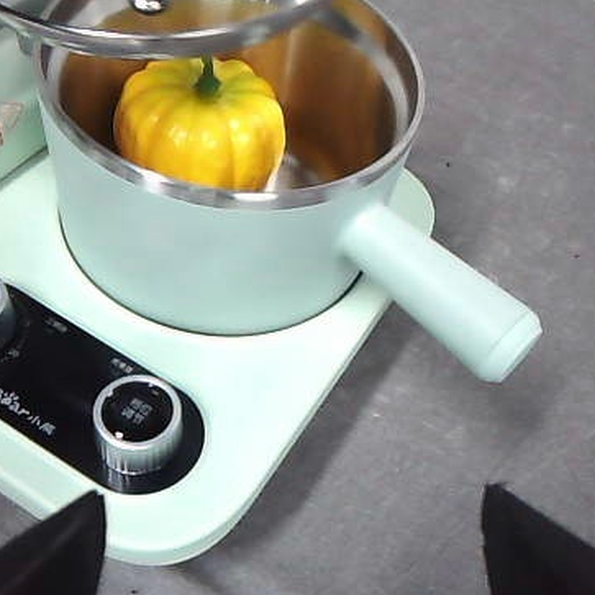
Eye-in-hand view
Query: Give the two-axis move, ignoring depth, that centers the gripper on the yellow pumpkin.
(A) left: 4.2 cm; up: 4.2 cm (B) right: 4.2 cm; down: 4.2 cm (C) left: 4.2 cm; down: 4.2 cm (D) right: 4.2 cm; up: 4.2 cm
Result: A
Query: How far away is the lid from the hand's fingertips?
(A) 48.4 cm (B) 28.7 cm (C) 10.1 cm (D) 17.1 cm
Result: B
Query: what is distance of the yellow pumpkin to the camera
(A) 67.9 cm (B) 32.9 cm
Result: B
